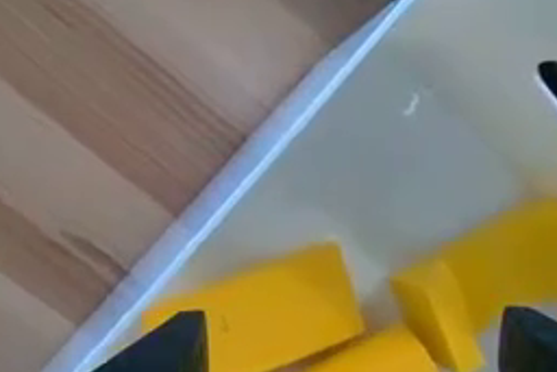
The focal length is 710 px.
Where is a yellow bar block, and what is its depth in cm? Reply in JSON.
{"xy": [283, 312], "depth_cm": 21.5}
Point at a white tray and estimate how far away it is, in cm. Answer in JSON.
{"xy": [418, 135], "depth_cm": 23.1}
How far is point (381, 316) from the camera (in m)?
0.236
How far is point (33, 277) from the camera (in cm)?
21.2
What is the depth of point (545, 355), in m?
0.090
